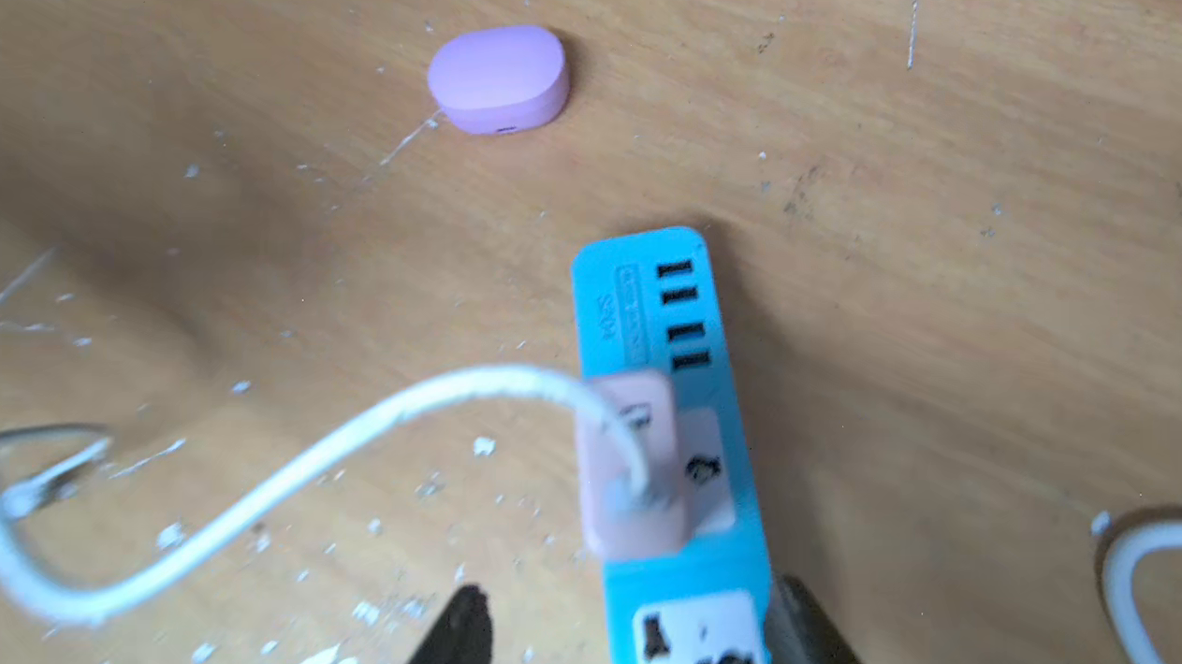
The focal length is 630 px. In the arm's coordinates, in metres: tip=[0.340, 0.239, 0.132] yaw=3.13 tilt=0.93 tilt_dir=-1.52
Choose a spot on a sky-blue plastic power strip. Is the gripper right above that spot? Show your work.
Sky-blue plastic power strip: pixel (635, 306)
Spot straight below the gripper: (642, 605)
Error right in the picture ≈ -0.001 m
Error up in the picture ≈ 0.083 m
Picture right, in the arm's axes = (cos(yaw), sin(yaw)) = (cos(3.13), sin(3.13)) = (-1.000, 0.012)
Picture up, in the arm's axes = (-sin(yaw), cos(yaw)) = (-0.012, -1.000)
Move = error right × picture right + error up × picture up = -0.001 × (-1.000, 0.012) + 0.083 × (-0.012, -1.000) = (0.000, -0.083) m
New position = tip + move = (0.340, 0.239) + (0.000, -0.083) = (0.340, 0.156) m
Length of the move = √(0.000² + (-0.083)²) = 0.083 m
Lined up (within 0.02 m)? 0.083 ≥ 0.02, so no
